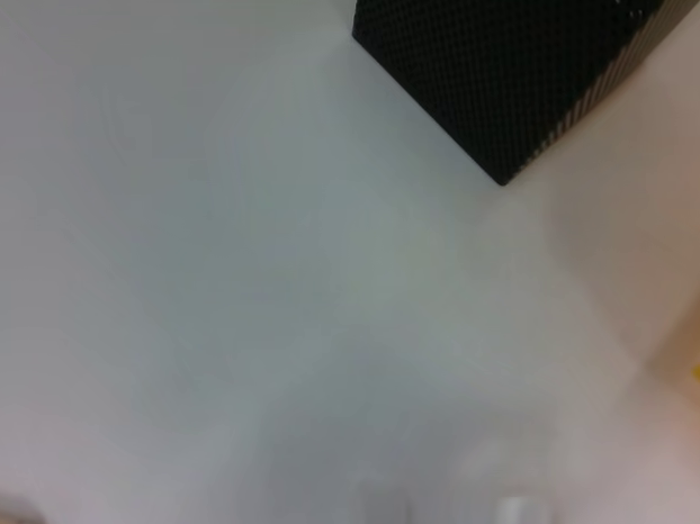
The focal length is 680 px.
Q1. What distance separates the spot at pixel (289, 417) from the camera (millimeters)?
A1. 194

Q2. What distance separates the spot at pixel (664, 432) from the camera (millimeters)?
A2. 203

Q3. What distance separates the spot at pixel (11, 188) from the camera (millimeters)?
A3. 203

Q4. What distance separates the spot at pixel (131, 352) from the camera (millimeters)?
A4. 195

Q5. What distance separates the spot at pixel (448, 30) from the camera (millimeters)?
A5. 179

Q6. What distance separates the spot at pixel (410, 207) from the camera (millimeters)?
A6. 212

